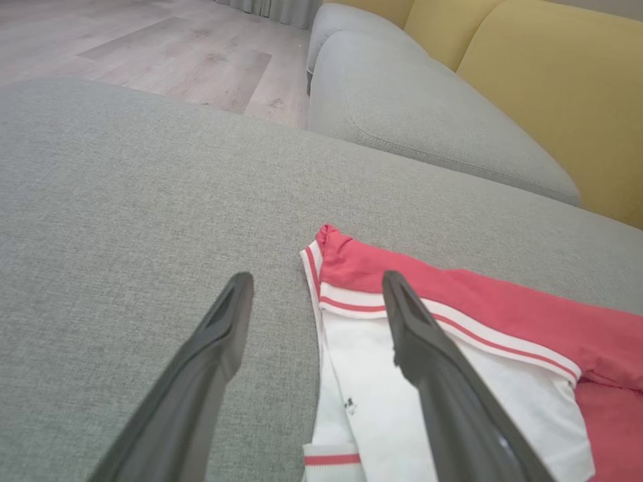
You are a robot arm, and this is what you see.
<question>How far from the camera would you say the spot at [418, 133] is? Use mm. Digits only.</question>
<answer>619</answer>
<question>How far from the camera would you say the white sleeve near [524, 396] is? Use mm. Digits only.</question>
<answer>179</answer>
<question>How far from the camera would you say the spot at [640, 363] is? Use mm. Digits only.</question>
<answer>223</answer>
